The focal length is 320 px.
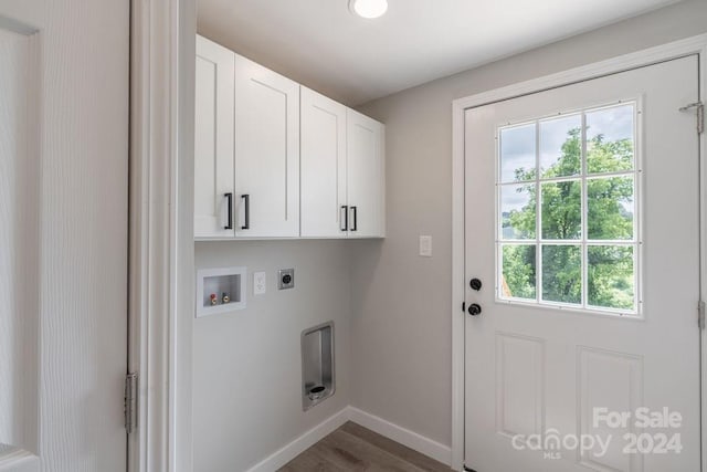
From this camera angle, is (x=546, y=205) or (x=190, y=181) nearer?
(x=190, y=181)

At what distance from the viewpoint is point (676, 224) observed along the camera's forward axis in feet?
4.30

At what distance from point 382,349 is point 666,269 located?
1.54 meters

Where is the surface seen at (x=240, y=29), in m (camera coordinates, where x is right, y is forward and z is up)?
(-0.52, 1.48, 0.94)

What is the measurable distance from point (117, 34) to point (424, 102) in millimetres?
1729

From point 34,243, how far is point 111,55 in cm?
35

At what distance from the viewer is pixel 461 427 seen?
73.0 inches

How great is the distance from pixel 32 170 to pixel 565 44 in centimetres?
202

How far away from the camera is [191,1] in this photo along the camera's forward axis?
0.67 metres

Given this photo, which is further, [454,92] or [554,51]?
[454,92]

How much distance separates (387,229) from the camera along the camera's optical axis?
2.19 m

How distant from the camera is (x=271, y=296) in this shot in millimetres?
1880

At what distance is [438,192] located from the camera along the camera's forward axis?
1952 millimetres

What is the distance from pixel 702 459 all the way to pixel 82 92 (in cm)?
226

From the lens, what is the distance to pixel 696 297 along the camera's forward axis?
128 cm

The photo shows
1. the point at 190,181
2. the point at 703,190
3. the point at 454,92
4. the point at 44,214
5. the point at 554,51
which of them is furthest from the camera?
the point at 454,92

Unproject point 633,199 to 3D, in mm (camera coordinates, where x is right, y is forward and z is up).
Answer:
(1209, 1400, 157)

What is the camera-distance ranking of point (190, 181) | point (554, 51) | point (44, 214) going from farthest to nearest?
1. point (554, 51)
2. point (190, 181)
3. point (44, 214)

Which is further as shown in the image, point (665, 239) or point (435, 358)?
point (435, 358)

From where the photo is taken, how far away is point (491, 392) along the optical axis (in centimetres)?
176

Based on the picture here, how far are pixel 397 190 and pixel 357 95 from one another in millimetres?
697

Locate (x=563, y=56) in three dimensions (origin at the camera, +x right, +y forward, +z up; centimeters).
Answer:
(102, 156, 86)

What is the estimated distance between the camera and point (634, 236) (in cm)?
139
